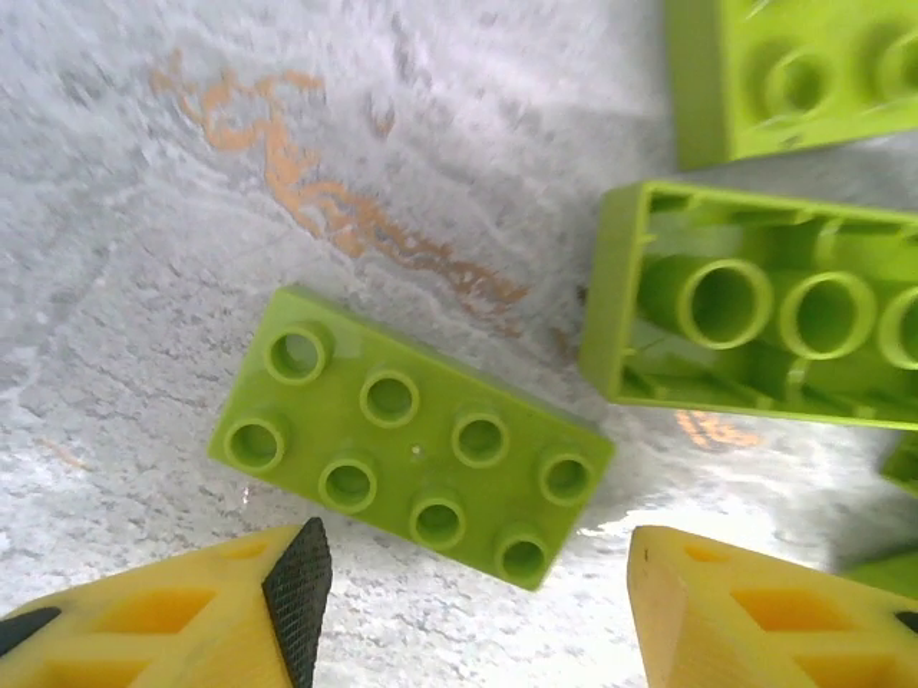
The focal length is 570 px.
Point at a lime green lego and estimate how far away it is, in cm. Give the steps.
Pixel: (346, 414)
Edges: (242, 365), (572, 522)
Span in pixels = √((572 − 242)² + (522 − 365)²) = 365 px
True span ≈ 6.1 cm
Distance from the camera = focal length × true span / span in pixels = 570 × 6.1 / 365 = 9.5 cm
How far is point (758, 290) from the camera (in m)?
0.081
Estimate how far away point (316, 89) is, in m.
0.092
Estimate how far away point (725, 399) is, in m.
0.089
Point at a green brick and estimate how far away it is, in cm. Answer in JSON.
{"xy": [779, 75], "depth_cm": 7.6}
